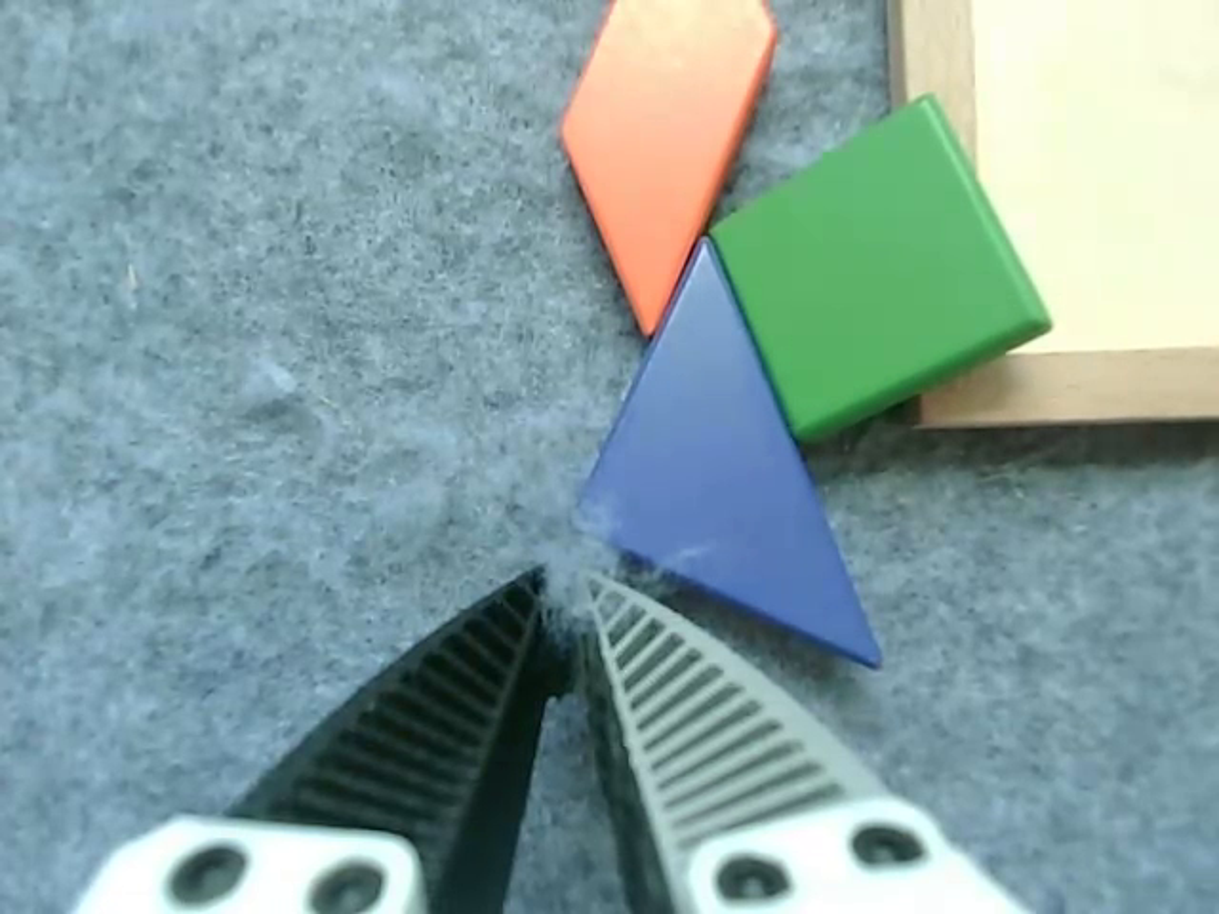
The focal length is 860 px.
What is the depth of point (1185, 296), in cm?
12.4
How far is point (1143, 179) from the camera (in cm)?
12.6
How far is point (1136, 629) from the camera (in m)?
0.126
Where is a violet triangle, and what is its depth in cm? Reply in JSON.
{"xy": [726, 475], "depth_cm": 12.0}
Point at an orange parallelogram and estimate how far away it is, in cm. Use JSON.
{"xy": [665, 136], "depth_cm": 12.6}
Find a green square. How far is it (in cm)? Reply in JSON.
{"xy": [875, 269], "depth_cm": 11.5}
